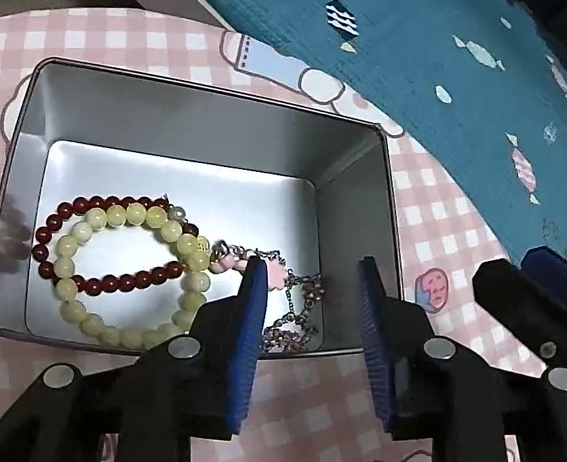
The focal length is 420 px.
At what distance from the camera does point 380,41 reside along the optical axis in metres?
0.71

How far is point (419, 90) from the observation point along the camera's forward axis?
711 millimetres

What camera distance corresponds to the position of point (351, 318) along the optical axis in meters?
0.18

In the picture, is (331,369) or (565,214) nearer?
(331,369)

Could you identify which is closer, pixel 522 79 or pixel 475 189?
pixel 475 189

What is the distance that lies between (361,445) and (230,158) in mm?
164

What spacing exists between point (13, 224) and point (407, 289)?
204 mm

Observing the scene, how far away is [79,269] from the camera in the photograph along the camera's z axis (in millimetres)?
165

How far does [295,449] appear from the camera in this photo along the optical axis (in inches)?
7.32

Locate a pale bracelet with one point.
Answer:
(120, 325)

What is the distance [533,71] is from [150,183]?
1.16 meters

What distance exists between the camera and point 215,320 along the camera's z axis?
98mm

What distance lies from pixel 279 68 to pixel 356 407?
7.87 inches

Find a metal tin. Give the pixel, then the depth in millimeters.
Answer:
(353, 216), 187 millimeters

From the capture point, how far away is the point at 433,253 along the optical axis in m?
0.25

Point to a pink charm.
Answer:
(275, 270)

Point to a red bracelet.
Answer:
[93,284]

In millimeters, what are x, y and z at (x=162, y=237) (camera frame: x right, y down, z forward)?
(-55, 4, 185)

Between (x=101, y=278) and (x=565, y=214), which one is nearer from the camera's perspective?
(x=101, y=278)

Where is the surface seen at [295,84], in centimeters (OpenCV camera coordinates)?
(0.7, -8.8, 24.2)

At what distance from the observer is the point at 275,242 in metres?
0.21

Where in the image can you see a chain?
(300, 318)
